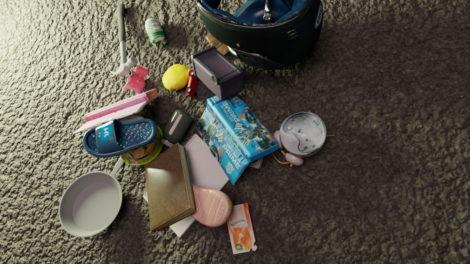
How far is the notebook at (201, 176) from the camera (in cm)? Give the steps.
Edges: (220, 166), (169, 226)
True span across the line of sight ≈ 22.7 cm
Apparent span = √((220 - 169)² + (226 - 166)²) = 79 px
Focal length ≈ 340 px
Distance = focal length · true span / apparent span = 340 · 22.7 / 79 = 97.7 cm
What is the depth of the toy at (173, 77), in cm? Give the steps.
Edges: (176, 63), (175, 90)
True span across the line of sight ≈ 8.4 cm
Apparent span = √((176 - 175)² + (90 - 63)²) = 27 px
Distance = focal length · true span / apparent span = 340 · 8.4 / 27 = 105.8 cm
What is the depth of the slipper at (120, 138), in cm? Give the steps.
Edges: (84, 148), (155, 123)
True span across the line of sight ≈ 20.6 cm
Apparent span = √((155 - 84)² + (148 - 123)²) = 75 px
Distance = focal length · true span / apparent span = 340 · 20.6 / 75 = 93.4 cm
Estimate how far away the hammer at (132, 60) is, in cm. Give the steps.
Edges: (123, 4), (115, 75)
True span across the line of sight ≈ 25.0 cm
Apparent span = √((123 - 115)² + (75 - 4)²) = 71 px
Distance = focal length · true span / apparent span = 340 · 25.0 / 71 = 119.7 cm
